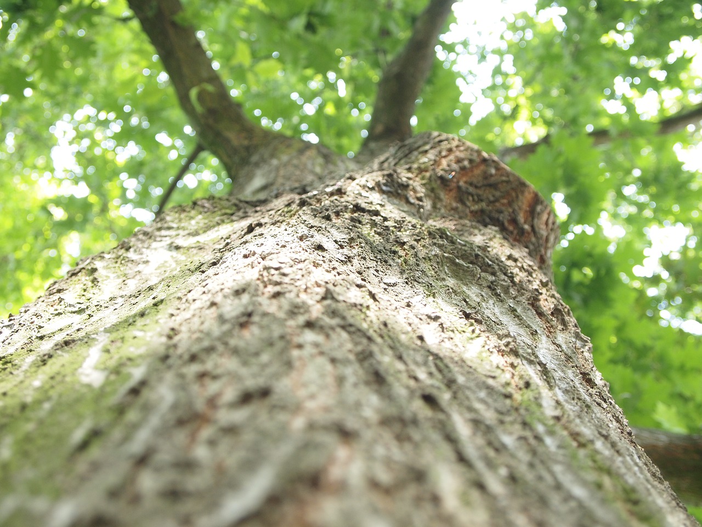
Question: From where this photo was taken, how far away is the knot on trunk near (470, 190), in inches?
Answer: 23.7 in.

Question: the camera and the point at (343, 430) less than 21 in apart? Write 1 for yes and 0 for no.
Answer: 1

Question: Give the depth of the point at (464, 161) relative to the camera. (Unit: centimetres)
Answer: That's 60.1 cm.

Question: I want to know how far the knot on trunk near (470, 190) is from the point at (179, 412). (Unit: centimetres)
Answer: That's roughly 41.8 cm.

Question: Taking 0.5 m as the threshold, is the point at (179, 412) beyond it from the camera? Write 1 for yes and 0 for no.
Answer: 0

